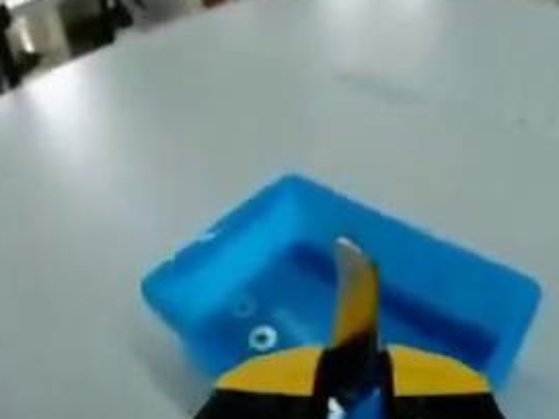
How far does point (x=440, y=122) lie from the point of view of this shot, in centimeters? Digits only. 40.5
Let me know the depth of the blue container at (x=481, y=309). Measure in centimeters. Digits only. 22.0
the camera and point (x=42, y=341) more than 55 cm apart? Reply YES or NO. NO
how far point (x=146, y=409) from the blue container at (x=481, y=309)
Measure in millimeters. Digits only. 195
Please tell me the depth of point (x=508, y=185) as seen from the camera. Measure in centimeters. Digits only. 31.8
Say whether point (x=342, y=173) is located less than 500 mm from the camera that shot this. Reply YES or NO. YES
